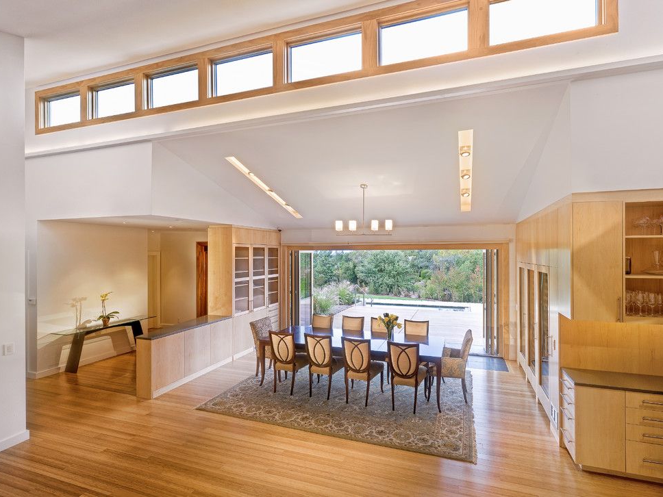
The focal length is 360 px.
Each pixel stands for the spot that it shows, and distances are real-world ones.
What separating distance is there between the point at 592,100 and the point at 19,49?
5.67 meters

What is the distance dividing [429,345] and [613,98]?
3.40 metres

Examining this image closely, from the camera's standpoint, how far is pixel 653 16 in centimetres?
295

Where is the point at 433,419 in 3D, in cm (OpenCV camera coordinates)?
(119, 202, 424)

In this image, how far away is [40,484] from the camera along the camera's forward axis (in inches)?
121

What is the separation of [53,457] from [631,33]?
6437 mm

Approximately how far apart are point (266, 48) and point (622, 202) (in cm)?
399

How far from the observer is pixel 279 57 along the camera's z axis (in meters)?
4.17

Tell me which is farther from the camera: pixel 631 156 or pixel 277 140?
pixel 277 140

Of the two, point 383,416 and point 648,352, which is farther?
point 383,416

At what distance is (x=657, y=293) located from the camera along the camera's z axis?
325 centimetres

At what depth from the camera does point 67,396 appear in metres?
4.93

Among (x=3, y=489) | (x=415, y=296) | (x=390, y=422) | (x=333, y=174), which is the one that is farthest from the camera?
(x=415, y=296)

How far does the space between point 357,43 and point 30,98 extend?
16.8 feet

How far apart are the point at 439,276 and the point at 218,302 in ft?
14.2

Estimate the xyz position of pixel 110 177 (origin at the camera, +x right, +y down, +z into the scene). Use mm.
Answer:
(-3058, -980, 4980)

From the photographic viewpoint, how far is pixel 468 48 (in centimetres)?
352

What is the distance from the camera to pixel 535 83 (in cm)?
329

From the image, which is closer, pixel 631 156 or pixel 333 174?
pixel 631 156

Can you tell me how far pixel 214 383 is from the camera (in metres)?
5.50

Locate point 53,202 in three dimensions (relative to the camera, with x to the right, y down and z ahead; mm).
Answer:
(-4215, -690, 5456)

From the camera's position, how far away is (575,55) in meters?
3.20

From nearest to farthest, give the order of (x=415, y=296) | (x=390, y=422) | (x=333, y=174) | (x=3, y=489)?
(x=3, y=489)
(x=390, y=422)
(x=333, y=174)
(x=415, y=296)
